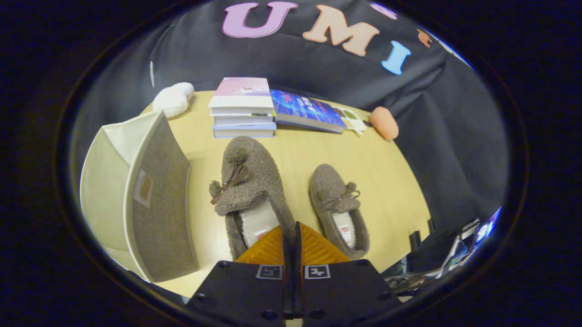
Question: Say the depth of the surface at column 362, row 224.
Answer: 0.243m

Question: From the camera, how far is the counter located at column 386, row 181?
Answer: 0.439m

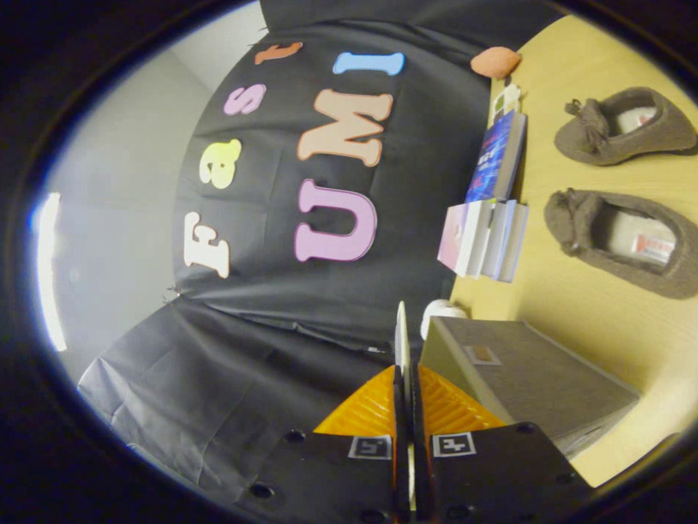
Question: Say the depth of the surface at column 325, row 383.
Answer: 0.750m

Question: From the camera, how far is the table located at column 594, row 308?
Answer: 0.168m

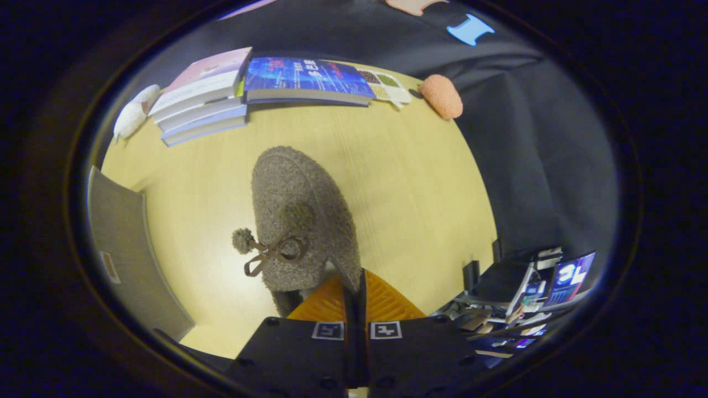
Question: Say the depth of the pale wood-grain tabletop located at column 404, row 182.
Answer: 0.344m

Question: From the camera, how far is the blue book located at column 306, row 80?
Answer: 0.251m

